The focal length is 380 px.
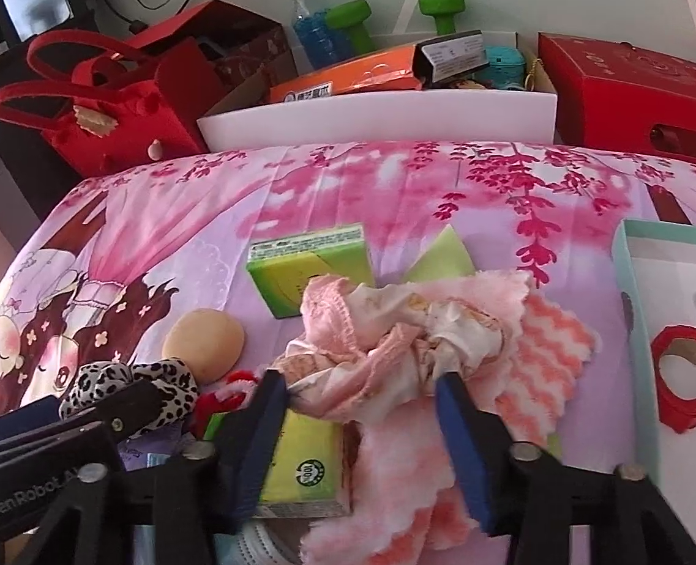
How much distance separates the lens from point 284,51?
0.587 metres

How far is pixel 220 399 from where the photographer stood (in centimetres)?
17.0

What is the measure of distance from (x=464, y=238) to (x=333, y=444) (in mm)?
159

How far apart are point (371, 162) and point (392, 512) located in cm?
27.8

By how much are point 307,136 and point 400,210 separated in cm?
18.2

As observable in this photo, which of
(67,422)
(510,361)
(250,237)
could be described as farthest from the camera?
(250,237)

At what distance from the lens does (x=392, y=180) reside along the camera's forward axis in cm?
29.4

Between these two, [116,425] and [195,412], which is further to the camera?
[195,412]

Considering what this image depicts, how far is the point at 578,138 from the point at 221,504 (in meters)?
0.455

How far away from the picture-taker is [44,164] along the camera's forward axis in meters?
0.478

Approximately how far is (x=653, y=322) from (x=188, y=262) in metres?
0.323

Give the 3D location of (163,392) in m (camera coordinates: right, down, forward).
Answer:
(-0.088, 0.052, 0.158)

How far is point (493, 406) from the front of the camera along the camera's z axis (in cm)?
13.1

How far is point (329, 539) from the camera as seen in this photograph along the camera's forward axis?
11.3 cm

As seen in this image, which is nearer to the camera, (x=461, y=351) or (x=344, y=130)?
(x=461, y=351)

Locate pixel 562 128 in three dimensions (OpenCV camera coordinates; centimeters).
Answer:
(27.6, -20.0, 40.1)

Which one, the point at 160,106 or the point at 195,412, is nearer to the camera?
the point at 195,412

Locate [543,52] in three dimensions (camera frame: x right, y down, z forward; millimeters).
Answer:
(299, -354, 443)

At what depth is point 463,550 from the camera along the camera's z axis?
119 millimetres

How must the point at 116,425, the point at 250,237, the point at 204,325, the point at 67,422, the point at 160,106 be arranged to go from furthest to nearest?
1. the point at 160,106
2. the point at 250,237
3. the point at 204,325
4. the point at 116,425
5. the point at 67,422

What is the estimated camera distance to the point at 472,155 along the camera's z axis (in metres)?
0.301

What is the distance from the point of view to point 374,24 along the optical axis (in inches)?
21.20

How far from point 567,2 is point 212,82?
22.36 inches
